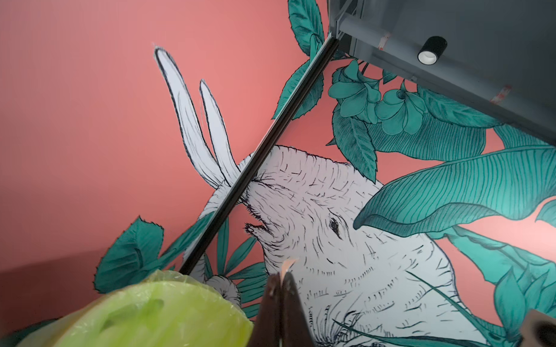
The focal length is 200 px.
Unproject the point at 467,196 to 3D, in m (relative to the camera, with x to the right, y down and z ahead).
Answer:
(0.493, 0.056, 0.533)

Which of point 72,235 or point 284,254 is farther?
point 284,254

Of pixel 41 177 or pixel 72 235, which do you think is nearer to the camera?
pixel 41 177

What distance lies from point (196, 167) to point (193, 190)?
73 millimetres

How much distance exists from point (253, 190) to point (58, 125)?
51.1 centimetres

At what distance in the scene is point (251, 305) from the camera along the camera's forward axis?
65.3 cm

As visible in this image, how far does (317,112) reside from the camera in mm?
681

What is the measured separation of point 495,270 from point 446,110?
397 millimetres

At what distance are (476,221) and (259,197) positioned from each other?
0.598m

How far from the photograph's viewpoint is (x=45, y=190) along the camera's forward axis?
26.0cm

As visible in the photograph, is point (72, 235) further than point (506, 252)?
No

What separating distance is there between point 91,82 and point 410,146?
698 millimetres

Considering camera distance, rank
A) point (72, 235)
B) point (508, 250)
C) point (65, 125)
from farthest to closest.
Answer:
point (508, 250)
point (72, 235)
point (65, 125)

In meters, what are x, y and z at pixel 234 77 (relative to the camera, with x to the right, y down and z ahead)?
(-0.095, -0.196, 0.433)

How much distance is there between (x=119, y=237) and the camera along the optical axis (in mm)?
409

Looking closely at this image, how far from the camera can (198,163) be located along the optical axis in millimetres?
491

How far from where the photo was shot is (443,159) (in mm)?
557

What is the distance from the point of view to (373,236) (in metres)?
0.584

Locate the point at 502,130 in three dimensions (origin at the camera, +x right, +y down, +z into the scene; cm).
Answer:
(58.4, -10.5, 52.8)

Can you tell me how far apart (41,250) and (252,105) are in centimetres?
46.5

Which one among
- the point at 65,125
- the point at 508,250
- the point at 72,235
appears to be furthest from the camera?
the point at 508,250

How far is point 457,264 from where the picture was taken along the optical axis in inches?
20.67

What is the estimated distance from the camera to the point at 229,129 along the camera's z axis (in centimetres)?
51.4
